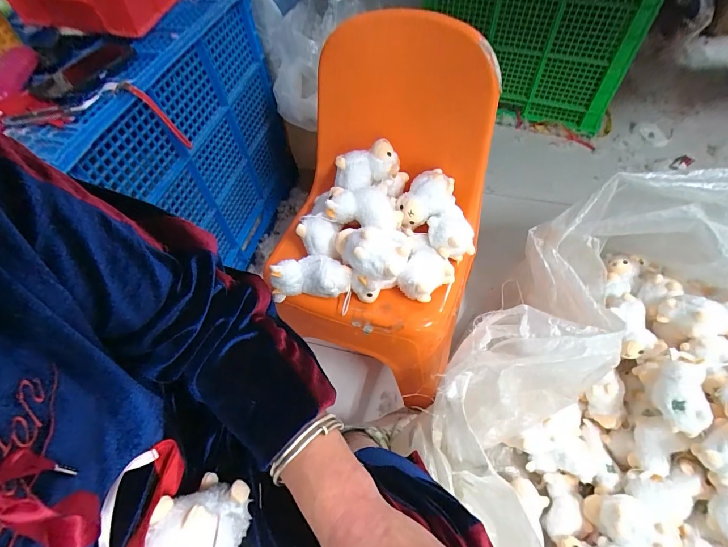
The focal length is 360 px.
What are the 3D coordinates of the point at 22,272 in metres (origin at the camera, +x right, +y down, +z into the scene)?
(-0.180, -0.001, 0.191)

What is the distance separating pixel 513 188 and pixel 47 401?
1.342 metres

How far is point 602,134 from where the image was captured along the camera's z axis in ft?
4.024

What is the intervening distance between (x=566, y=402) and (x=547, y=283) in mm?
214

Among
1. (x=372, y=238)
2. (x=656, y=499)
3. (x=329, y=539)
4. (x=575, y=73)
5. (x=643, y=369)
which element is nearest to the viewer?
(x=329, y=539)

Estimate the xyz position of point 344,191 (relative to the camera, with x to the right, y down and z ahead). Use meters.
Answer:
(-0.031, -0.132, 0.584)

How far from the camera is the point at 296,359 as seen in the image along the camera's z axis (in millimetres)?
313

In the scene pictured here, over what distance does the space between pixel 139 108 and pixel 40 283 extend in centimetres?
48.8

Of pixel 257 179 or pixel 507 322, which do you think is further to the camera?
pixel 257 179

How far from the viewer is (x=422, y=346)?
1.842ft

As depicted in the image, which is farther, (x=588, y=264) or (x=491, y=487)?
(x=588, y=264)

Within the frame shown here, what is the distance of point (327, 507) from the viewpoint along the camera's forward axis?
256 millimetres

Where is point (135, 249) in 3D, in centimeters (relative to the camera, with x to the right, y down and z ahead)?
(-16.4, -1.7, 26.0)

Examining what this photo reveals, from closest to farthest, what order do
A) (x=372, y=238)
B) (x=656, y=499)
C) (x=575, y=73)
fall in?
(x=372, y=238)
(x=656, y=499)
(x=575, y=73)

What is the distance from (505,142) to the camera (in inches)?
50.16

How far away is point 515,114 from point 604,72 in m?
0.262

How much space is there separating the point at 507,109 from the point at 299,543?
1.334 meters

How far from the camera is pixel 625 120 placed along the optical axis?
127.5cm

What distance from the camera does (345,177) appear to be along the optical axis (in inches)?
23.63

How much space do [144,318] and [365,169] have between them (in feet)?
1.362

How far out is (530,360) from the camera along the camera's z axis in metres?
0.542

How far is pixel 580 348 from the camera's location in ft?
1.718

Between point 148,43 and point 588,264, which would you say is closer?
point 148,43
